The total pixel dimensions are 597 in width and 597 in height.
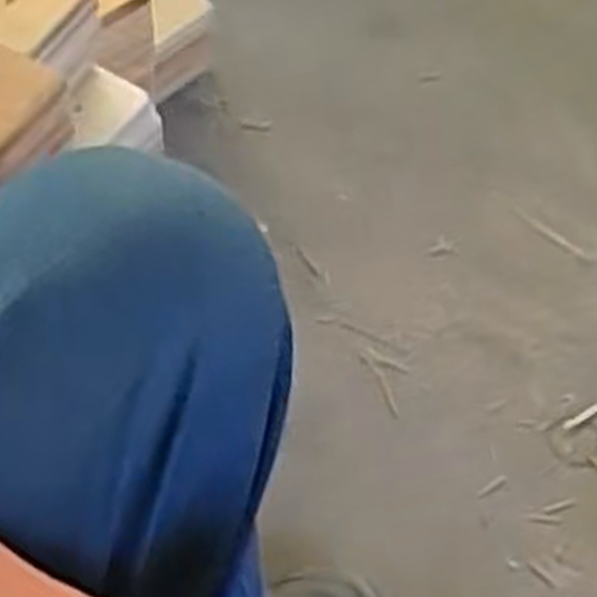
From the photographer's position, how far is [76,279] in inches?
17.32

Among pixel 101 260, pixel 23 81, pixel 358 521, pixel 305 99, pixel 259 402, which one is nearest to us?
pixel 101 260

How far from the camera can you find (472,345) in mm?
1030

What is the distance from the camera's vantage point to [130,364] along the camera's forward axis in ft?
1.452

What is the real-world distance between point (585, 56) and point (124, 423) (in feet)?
3.203

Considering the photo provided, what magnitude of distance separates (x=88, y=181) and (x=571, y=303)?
689 millimetres

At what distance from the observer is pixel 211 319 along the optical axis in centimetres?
45.7

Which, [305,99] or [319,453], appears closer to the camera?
[319,453]

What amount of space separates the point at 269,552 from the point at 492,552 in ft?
0.617

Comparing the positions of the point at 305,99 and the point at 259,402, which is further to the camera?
the point at 305,99

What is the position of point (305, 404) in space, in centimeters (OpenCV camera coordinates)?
(0.6, 8.7, 98.9)

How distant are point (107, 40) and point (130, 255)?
61.8cm

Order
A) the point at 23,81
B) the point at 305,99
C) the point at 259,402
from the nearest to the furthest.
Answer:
the point at 259,402
the point at 23,81
the point at 305,99

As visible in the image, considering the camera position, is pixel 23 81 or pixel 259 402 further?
pixel 23 81

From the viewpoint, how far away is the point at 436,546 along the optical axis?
0.936 m

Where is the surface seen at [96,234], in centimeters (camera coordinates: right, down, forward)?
(-7.8, -2.5, 44.8)

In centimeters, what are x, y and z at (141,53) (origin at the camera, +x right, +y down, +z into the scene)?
(-14.3, -22.3, 104.9)

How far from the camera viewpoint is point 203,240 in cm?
46.3

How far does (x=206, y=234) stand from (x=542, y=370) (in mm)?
618

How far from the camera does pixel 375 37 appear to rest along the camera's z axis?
1.248 m

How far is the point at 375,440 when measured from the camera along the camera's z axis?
3.208 feet

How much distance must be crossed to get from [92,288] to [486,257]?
684 millimetres

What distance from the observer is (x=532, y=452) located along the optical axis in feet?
3.227
